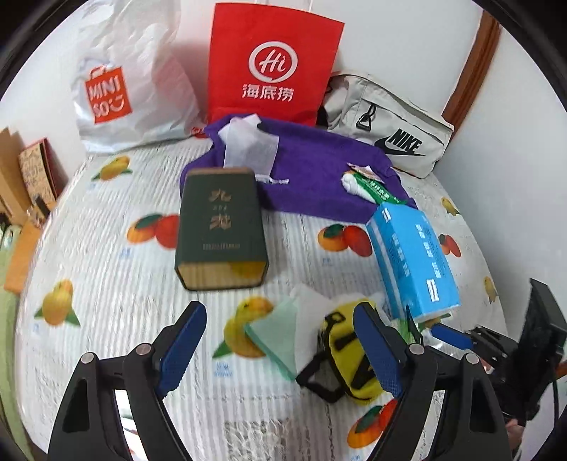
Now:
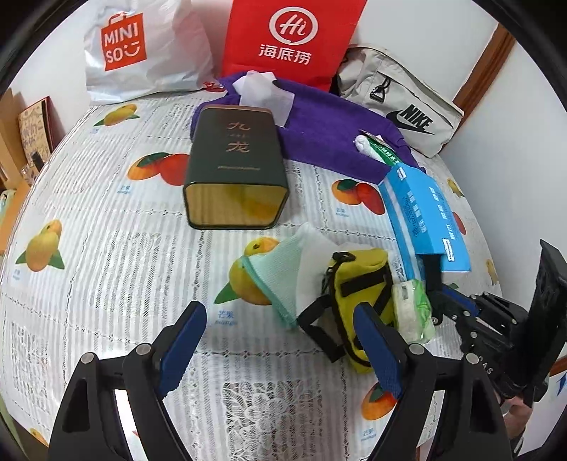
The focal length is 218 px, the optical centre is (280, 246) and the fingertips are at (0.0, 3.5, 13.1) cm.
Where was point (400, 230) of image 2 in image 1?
[386, 272]
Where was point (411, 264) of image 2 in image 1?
[396, 305]
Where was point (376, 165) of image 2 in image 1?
[363, 206]
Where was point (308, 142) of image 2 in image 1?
[293, 193]
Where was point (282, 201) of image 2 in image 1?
[265, 265]
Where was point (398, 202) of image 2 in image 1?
[384, 244]
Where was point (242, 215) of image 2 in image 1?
[232, 276]
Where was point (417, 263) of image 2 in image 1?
[402, 305]
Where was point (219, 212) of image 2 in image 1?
[211, 276]
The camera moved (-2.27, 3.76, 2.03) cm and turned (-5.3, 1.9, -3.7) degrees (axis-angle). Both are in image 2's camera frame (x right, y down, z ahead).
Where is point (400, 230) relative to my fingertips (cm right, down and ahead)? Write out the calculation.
Match in image 1: (386, 272)
Lens distortion: too large to triangulate
Depth: about 24.3 cm
Right of the camera: about 15.1 cm
Down from the camera: about -2.0 cm
From the fingertips = (right, down, depth) - fingertips = (15.1, -2.0, 24.3) - (0.0, 3.5, 13.1) = (15.1, -5.5, 11.2) cm
Is that point where the fingertips would close? no
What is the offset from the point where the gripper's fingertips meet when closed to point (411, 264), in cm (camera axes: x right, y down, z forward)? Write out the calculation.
Match in image 1: (396, 305)
Lens distortion: too large to triangulate
Depth: about 22.0 cm
Right of the camera: about 15.3 cm
Down from the camera: about 2.1 cm
From the fingertips = (right, down, depth) - fingertips = (15.3, 2.1, 22.0) - (0.0, 3.5, 13.1) = (15.3, -1.4, 8.9) cm
Is that point where the fingertips would close? no
